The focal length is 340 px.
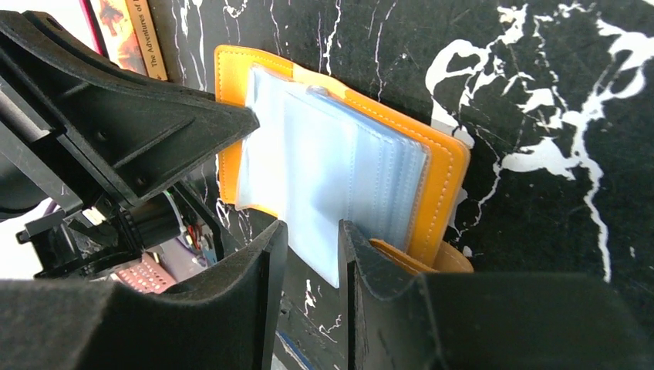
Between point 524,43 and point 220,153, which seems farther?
point 220,153

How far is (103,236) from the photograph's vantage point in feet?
1.144

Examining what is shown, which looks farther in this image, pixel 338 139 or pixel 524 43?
pixel 338 139

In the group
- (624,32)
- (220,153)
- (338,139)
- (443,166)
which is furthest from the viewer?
(220,153)

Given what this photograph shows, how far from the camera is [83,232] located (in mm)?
339

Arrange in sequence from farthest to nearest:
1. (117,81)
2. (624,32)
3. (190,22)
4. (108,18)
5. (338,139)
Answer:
(108,18) > (190,22) > (117,81) > (338,139) > (624,32)

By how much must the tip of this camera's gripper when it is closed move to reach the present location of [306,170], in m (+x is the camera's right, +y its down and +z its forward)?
(-0.003, -0.026, 0.016)

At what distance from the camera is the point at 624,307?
32mm

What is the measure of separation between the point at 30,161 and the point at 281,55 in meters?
0.125

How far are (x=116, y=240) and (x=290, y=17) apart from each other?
1.044 feet

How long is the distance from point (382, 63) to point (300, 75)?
0.050 meters

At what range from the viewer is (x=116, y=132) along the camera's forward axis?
17.3 cm

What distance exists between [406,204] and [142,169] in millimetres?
147

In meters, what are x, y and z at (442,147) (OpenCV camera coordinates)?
(0.037, -0.013, 0.107)

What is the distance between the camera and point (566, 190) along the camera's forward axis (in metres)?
0.093

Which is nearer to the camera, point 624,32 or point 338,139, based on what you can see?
point 624,32

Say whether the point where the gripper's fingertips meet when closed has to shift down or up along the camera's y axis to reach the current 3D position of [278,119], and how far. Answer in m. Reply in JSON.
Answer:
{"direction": "up", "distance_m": 0.053}

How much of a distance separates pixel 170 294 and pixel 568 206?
0.106 metres

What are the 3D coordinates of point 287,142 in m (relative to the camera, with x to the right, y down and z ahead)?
(-0.021, -0.024, 0.173)

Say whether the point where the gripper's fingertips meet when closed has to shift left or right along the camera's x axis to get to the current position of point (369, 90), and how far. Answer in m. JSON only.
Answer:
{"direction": "right", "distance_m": 0.025}

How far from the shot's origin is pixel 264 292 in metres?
0.106

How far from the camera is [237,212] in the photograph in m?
0.296

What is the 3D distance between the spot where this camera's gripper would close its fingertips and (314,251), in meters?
0.034

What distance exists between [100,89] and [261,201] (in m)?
0.104

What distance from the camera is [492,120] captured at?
0.335 ft

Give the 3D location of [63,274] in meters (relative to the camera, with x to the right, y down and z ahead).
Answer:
(-0.259, 0.084, 0.325)

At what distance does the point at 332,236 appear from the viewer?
16.4cm
